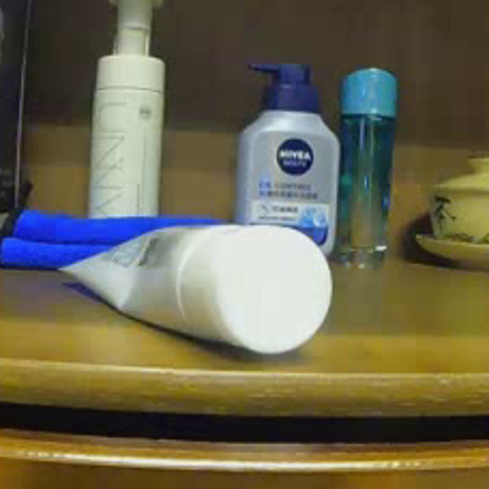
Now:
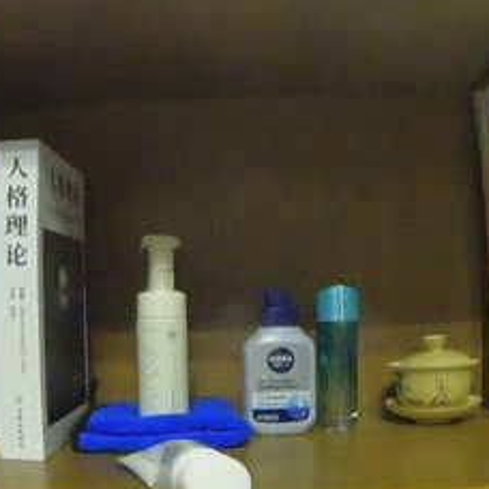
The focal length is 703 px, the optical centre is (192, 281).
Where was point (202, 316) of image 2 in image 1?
[180, 104]
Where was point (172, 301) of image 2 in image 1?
[147, 69]
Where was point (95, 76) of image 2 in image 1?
out of view
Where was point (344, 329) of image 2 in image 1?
[376, 128]
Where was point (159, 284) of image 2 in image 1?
[131, 46]
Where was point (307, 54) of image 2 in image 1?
out of view
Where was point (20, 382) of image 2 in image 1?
out of view
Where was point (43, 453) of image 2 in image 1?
out of view
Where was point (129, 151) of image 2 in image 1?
out of view
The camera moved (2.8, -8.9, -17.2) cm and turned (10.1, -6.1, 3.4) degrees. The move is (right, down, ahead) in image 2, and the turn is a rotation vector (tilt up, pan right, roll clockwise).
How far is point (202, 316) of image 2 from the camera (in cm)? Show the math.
Match in image 1: (180, 104)
Lens distortion: too large to triangulate
Depth by eye ≈ 70.4 cm
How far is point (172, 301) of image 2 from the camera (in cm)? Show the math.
Match in image 1: (147, 69)
Lens distortion: too large to triangulate
Depth by eye ≈ 60.4 cm
